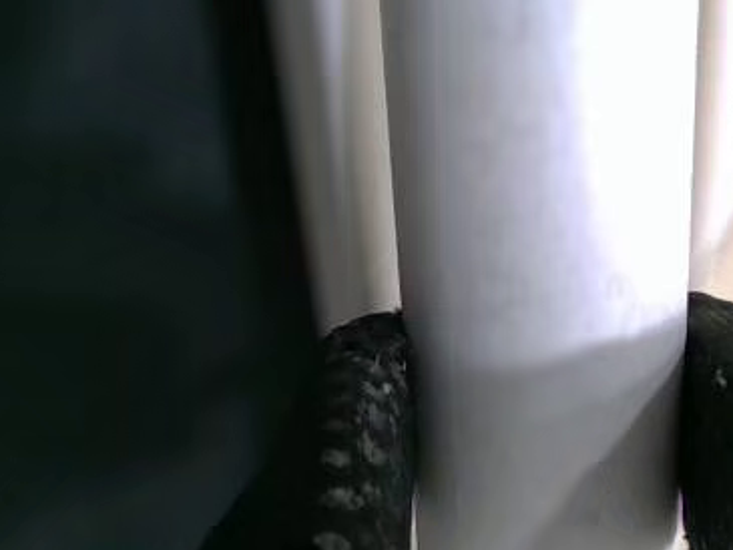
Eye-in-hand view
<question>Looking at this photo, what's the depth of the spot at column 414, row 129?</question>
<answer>Roughly 80 millimeters</answer>
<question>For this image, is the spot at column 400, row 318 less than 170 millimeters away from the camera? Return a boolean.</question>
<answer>True</answer>
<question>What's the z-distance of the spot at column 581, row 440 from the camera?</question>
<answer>Roughly 79 millimeters</answer>
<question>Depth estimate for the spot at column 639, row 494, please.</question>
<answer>Roughly 82 millimeters</answer>
